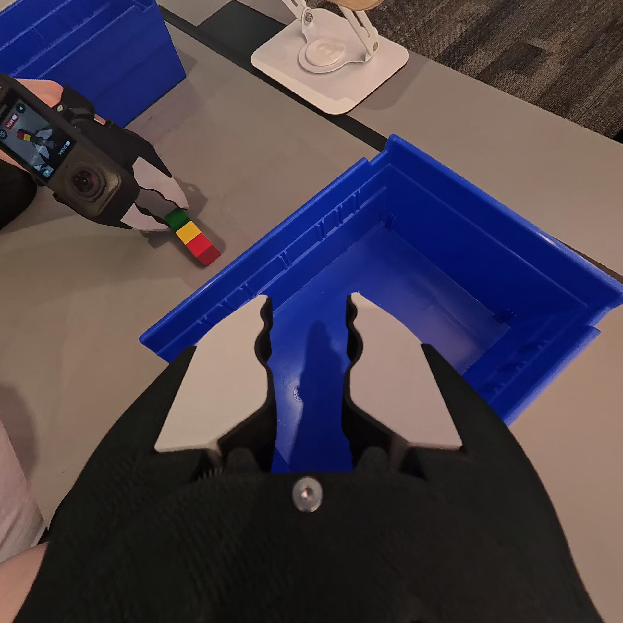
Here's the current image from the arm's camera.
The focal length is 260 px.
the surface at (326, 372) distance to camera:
11.0 inches
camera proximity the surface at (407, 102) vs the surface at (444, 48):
the surface at (407, 102)
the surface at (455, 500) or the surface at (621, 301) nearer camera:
the surface at (455, 500)
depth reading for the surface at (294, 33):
17.6 inches
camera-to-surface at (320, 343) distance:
11.3 inches
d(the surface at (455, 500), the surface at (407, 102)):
19.0 inches
